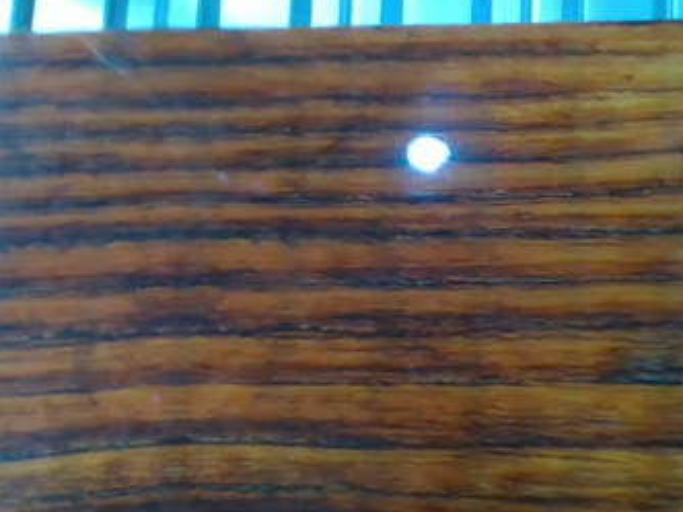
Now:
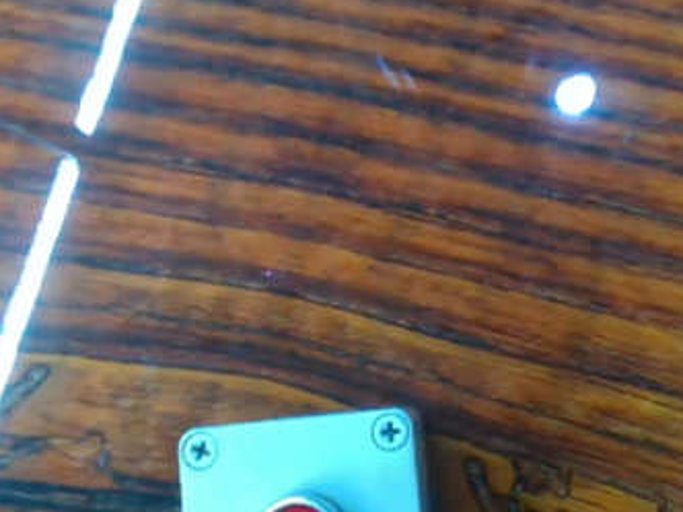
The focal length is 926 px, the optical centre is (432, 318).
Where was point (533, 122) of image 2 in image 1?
[381, 220]
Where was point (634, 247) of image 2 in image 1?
[503, 316]
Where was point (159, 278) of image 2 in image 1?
[42, 459]
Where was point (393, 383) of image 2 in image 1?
[306, 503]
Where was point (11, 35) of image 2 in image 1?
out of view
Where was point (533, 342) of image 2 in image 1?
[431, 429]
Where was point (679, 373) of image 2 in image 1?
[574, 424]
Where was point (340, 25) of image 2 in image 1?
[172, 169]
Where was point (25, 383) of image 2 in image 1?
out of view
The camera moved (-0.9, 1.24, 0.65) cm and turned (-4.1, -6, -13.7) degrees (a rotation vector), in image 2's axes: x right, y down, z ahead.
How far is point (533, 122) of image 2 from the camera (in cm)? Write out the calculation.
Same point in image 1: (381, 220)
Lens distortion: small
Corrected for the turn = (381, 220) rotated by (4.1, 6, 13.7) degrees = (510, 155)
Parallax in y = 155 − 122 = 33 px
Pixels from centre = 155 − 318 = -163 px
Depth = (focal length × move down − pixels from centre × move ahead) ÷ parallax = (926 × 1.24 − (-163) × 0.65) ÷ 33 = (1148.24 − (-105.95)) ÷ 33 = 1254.19 ÷ 33 = 38.0 cm
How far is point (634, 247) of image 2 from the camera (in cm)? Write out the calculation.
Same point in image 1: (503, 316)
Lens distortion: small
Corrected for the turn = (503, 316) rotated by (4.1, 6, 13.7) degrees = (607, 279)
Parallax in y = 279 − 247 = 32 px
Pixels from centre = 279 − 318 = -39 px
Depth = (focal length × move down − pixels from centre × move ahead) ÷ parallax = (926 × 1.24 − (-39) × 0.65) ÷ 32 = (1148.24 − (-25.35)) ÷ 32 = 1173.59 ÷ 32 = 36.7 cm
